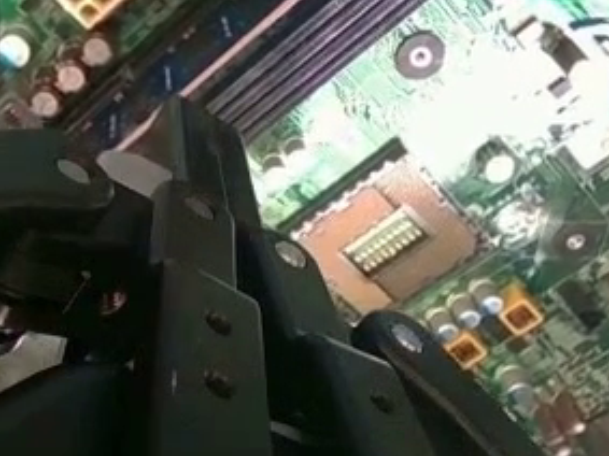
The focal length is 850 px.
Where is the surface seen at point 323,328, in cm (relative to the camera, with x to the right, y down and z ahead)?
(0.2, 1.3, 11.1)

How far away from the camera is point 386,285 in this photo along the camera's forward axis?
24.5 centimetres

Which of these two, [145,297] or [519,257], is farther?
[519,257]

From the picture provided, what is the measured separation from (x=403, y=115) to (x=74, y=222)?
0.425 feet

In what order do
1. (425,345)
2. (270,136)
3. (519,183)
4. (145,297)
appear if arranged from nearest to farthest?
(145,297)
(425,345)
(270,136)
(519,183)

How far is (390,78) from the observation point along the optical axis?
0.695ft

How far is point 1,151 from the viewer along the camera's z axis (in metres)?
0.102

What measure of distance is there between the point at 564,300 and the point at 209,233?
0.564ft

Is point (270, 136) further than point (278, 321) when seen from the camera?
Yes

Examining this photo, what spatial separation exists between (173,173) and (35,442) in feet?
0.209

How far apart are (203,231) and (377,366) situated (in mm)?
29

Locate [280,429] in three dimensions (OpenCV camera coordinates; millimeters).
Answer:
(-3, 21, 94)

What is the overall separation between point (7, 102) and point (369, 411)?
0.134 meters

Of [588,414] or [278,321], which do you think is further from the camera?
[588,414]

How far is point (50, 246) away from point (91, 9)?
9.4 cm

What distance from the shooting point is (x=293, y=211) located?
23.0 centimetres

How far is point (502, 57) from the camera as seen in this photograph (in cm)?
21.3

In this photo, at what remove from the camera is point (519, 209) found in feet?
0.790

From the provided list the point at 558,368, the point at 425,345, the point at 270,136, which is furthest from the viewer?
the point at 558,368

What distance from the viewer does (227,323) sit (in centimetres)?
9.3

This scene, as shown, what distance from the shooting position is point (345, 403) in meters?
0.091

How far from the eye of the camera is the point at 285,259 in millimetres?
124

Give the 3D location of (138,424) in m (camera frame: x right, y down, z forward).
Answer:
(-0.015, 0.017, 0.075)
